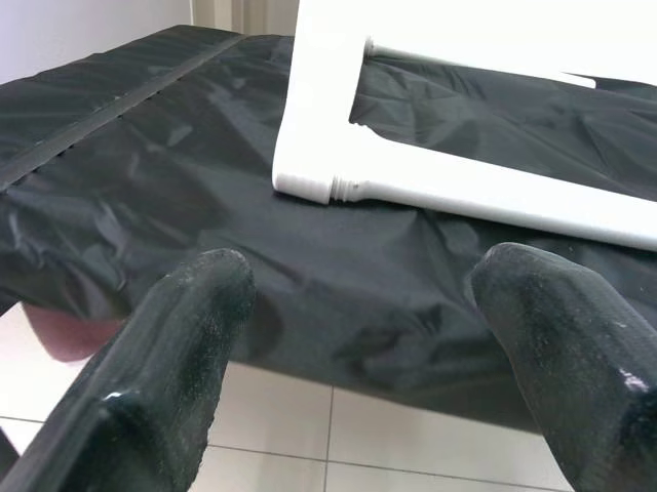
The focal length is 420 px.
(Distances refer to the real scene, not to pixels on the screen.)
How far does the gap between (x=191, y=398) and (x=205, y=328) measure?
1.1 cm

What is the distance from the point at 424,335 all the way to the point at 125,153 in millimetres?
222

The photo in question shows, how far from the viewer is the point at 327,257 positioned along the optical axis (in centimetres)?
22.2

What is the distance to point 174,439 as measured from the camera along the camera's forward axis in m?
0.064

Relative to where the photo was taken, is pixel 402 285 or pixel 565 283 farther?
pixel 402 285

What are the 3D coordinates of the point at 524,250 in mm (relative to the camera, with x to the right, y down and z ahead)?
(41, 2, 91)

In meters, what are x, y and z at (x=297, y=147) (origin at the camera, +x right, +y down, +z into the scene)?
(-0.021, -0.055, 0.240)

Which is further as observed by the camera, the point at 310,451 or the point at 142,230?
the point at 310,451

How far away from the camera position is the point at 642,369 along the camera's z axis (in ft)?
0.189

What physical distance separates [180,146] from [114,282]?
124 millimetres

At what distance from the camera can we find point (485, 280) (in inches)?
3.95

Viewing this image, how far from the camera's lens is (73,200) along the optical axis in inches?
9.09

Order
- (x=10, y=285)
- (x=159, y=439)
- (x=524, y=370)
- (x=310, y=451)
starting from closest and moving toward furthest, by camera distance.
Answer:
(x=159, y=439)
(x=524, y=370)
(x=10, y=285)
(x=310, y=451)

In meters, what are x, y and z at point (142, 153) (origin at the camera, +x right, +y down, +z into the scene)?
(-0.128, -0.060, 0.279)

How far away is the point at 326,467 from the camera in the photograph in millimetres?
826

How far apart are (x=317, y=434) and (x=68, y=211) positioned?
2.538ft

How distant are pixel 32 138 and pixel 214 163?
0.387 ft

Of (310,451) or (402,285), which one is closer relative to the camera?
(402,285)

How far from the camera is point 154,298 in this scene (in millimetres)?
71

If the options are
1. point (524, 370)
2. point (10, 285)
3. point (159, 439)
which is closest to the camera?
point (159, 439)

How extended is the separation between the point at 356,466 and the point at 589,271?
87.6 centimetres

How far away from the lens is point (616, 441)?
5.9 centimetres

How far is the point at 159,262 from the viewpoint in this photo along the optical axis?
0.671ft
